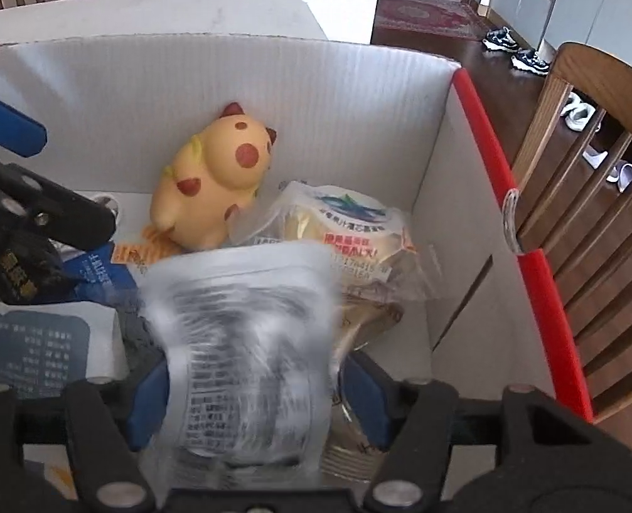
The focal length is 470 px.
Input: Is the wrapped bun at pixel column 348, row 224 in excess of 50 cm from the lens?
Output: No.
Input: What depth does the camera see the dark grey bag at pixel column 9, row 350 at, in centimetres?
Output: Somewhere near 13.2 cm.
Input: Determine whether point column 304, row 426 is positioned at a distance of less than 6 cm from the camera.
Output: No.
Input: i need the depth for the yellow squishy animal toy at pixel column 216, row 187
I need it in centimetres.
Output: That's 21.7 cm.
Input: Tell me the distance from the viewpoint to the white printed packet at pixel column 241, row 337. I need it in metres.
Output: 0.143 m from the camera.
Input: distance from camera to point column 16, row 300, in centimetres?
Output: Its depth is about 18.3 cm.
